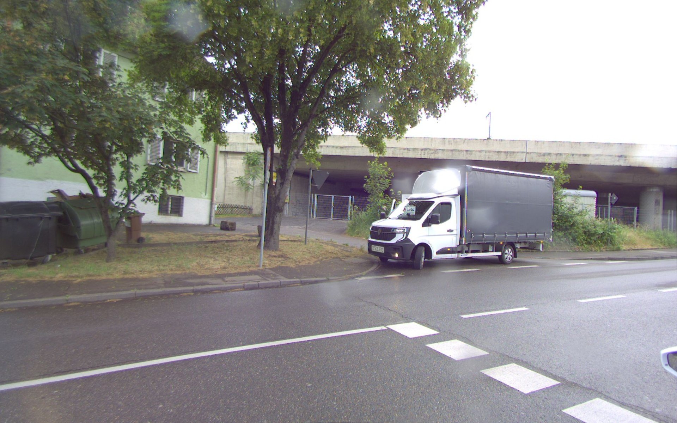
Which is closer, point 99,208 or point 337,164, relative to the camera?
point 99,208

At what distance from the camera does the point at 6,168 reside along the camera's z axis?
12183 mm

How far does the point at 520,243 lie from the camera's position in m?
14.2

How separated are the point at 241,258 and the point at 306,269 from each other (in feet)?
6.55

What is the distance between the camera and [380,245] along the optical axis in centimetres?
1069

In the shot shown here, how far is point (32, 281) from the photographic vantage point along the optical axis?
22.3ft

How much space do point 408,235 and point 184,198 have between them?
11939 mm

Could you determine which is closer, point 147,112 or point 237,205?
point 147,112

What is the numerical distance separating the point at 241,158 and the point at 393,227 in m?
24.8

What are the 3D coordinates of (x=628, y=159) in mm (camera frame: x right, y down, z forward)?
(22827, -4191, 27620)

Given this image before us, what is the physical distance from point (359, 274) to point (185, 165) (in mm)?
11977

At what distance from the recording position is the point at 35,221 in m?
7.94

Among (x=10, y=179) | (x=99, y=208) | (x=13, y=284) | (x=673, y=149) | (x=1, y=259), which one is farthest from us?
(x=673, y=149)

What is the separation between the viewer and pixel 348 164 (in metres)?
33.3

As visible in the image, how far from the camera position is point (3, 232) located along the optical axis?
24.6 feet

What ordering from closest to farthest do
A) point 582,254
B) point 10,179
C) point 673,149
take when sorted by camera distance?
point 10,179 → point 582,254 → point 673,149

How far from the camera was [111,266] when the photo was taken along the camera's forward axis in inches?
326

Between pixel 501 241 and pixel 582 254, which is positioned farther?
pixel 582 254

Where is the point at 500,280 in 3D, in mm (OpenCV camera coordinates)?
(3889, 1557, 8491)

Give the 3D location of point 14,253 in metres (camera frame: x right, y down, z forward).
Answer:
(-7.25, 0.85, 7.71)

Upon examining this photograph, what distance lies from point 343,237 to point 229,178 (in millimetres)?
18764

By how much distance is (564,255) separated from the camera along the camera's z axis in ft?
50.5

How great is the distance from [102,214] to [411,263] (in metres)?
8.62
